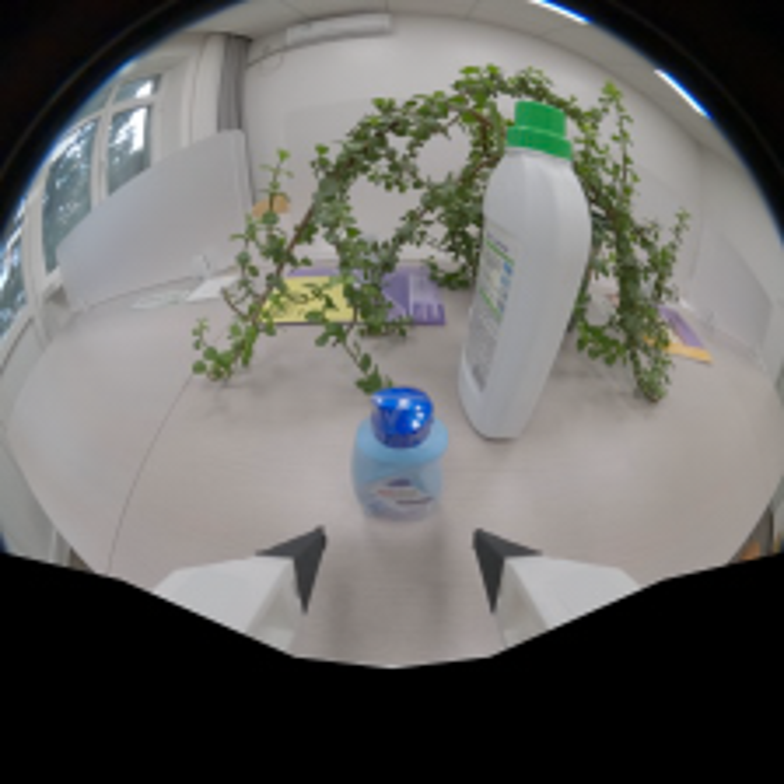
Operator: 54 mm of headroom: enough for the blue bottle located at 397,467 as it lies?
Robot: no
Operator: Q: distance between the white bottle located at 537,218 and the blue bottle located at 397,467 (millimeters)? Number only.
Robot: 146
